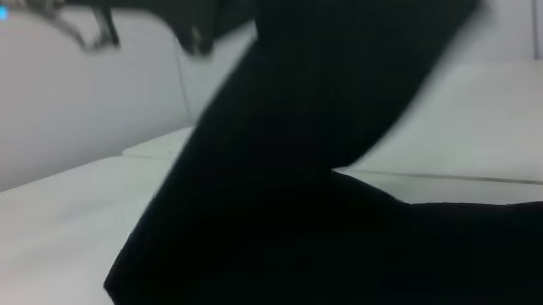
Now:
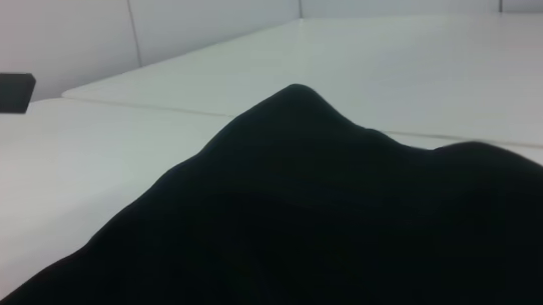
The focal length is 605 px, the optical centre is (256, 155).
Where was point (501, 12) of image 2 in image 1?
[537, 59]
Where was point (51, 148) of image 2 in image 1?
[119, 202]
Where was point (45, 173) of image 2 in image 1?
[116, 224]
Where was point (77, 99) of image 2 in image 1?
[136, 156]
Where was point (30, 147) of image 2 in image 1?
[99, 202]
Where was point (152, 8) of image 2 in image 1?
[201, 69]
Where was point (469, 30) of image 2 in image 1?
[506, 77]
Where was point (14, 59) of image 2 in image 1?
[77, 122]
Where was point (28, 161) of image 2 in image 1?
[99, 214]
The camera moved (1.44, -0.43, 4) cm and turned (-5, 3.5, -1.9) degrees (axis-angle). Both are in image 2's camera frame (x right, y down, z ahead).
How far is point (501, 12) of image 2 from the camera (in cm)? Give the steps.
Same point in image 1: (537, 59)
Lens distortion: small
With the camera's turn undone = (537, 59) rotated by (5, -3.5, 1.9) degrees = (501, 16)
Parallax in y = 16 - 12 = 4 px, too small to triangulate
Estimated depth ≈ 95.9 cm
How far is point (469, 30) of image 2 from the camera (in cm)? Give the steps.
Same point in image 1: (506, 77)
Lens distortion: small
With the camera's turn undone = (506, 77) rotated by (5, -3.5, 1.9) degrees = (470, 33)
Parallax in y = 33 - 30 = 3 px, too small to triangulate
Estimated depth ≈ 87.7 cm
